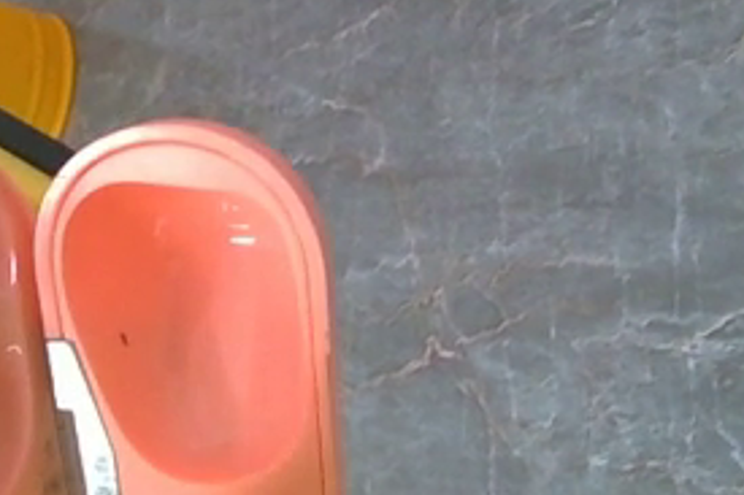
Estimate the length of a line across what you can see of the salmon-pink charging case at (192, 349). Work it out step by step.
Actual span ~ 2.0 cm
Endpoints: (78, 362), (331, 335)
Apparent span = sqrt((331 - 78)**2 + (362 - 335)**2) = 254 px
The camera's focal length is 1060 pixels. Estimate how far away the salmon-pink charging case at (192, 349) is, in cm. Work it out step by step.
Distance = focal length * actual span / apparent span = 1060 * 2.0 / 254 = 8.3 cm
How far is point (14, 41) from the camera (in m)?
0.515
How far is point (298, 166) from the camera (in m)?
0.384
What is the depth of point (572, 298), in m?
0.286
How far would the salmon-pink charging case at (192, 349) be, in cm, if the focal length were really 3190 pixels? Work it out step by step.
Distance = focal length * actual span / apparent span = 3190 * 2.0 / 254 = 25.1 cm
